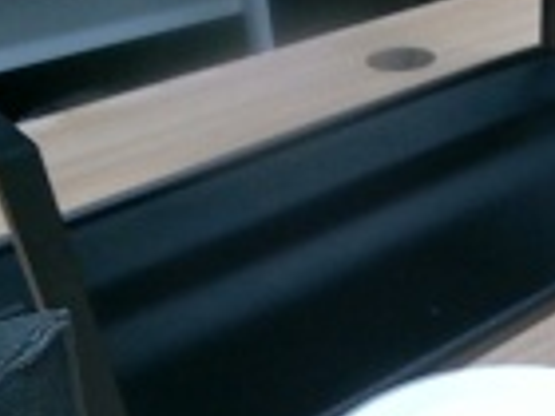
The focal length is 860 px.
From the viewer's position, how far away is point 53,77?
76.83 inches

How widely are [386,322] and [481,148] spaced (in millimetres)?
134

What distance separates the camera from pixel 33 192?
15.2 cm

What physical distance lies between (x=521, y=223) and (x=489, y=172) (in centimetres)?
4.5

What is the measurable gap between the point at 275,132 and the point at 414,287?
0.171 meters

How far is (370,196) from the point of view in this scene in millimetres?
346

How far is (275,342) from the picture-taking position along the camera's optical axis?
0.268m

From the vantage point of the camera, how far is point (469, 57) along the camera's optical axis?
50.9cm

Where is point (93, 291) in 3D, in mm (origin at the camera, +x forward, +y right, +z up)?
(307, -61, -29)

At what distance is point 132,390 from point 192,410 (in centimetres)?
2.2

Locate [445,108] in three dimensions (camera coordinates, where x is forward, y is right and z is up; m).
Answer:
(0.418, 0.083, 0.048)

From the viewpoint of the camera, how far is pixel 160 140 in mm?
444

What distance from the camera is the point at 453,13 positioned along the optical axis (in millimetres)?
591

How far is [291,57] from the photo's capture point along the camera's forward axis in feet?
1.759

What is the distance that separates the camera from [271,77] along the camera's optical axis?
0.510m

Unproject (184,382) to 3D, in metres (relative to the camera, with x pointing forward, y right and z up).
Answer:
(0.255, -0.026, -0.051)

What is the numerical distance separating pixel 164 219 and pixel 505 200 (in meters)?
0.133
